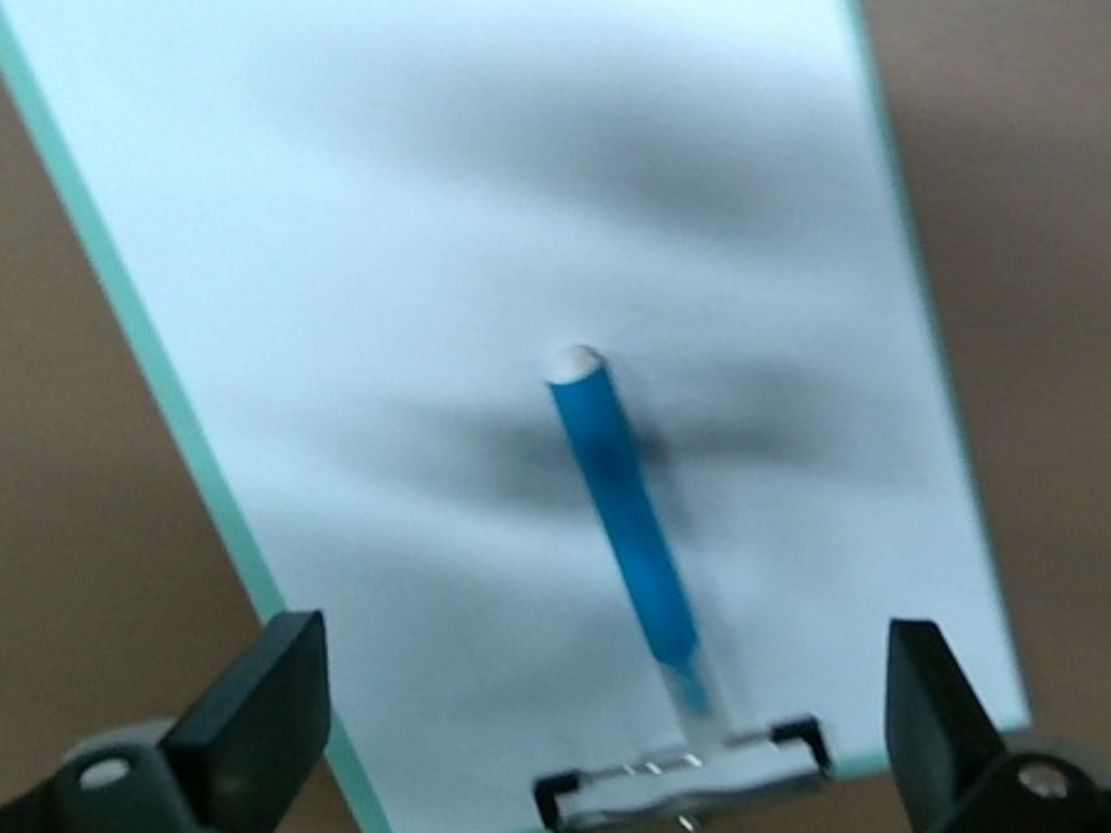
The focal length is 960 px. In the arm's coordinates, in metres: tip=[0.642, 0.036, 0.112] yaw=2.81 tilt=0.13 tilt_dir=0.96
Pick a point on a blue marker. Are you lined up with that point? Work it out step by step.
Blue marker: pixel (599, 432)
Spot straight below the gripper: (650, 408)
Error right in the image: about -0.013 m
Error up in the image: about -0.002 m
Image right, in the arm's axes = (cos(yaw), sin(yaw)) = (cos(2.81), sin(2.81)) = (-0.946, 0.326)
Image up, in the arm's axes = (-sin(yaw), cos(yaw)) = (-0.326, -0.946)
Move = error right * image right + error up * image up = -0.013 * (-0.946, 0.326) + (-0.002) * (-0.326, -0.946) = (0.013, -0.002) m
Target = tip + move = (0.642, 0.036) + (0.013, -0.002) = (0.655, 0.034) m
Length of the move = sqrt(0.013^2 + (-0.002)^2) = 0.013 m
Lined up (within 0.02 m)? 0.013 < 0.02, so yes
